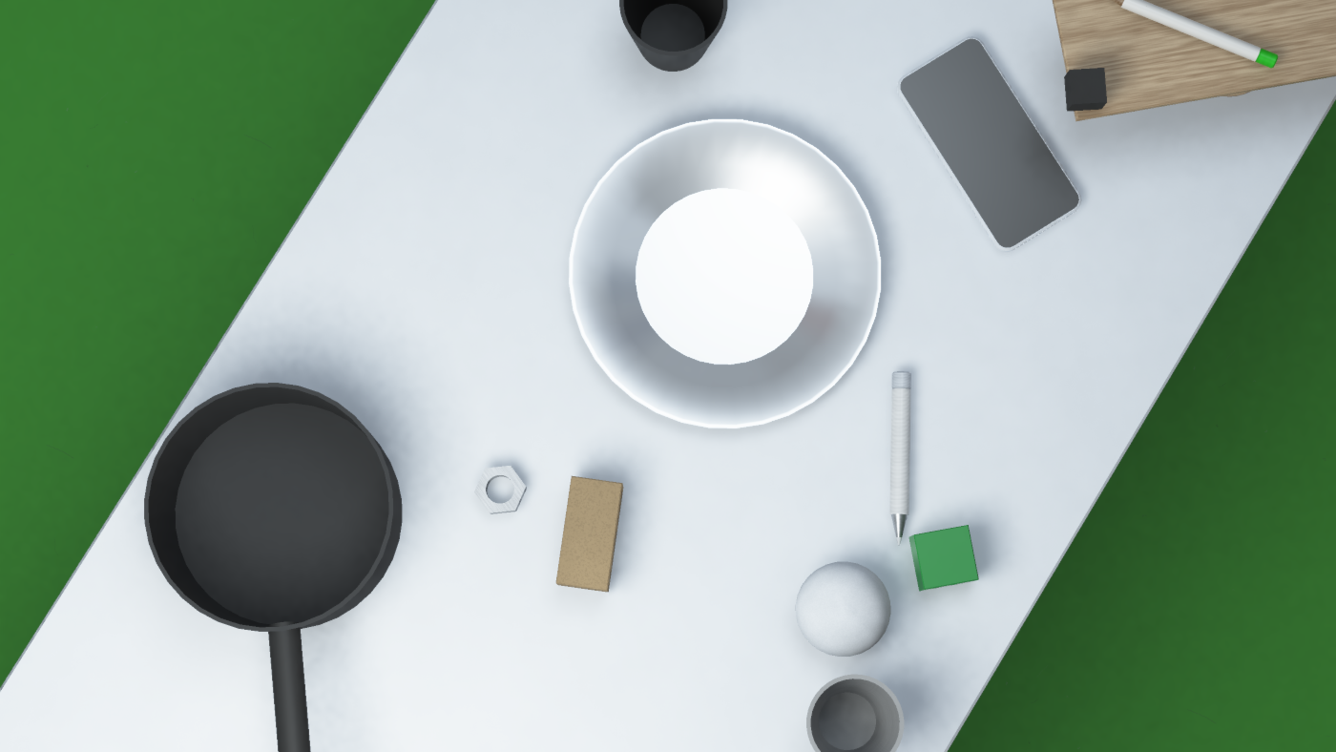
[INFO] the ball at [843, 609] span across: 0.07 meters.
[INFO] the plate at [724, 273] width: 0.22 meters.
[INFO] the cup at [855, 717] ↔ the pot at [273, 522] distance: 0.44 meters.
